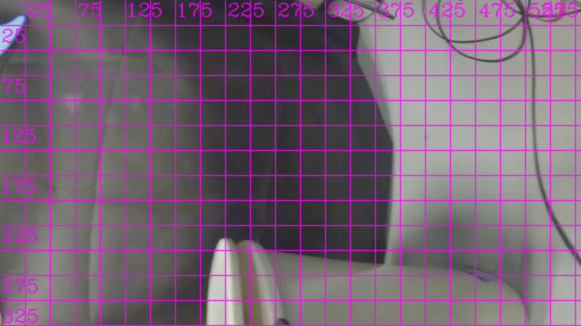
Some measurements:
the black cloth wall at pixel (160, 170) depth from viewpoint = 518 mm
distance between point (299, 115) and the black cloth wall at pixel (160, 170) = 307 mm
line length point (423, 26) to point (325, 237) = 598 mm
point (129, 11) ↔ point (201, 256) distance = 661 mm
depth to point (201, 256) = 529 mm
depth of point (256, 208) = 567 mm
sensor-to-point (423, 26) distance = 556 mm
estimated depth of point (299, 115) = 611 mm
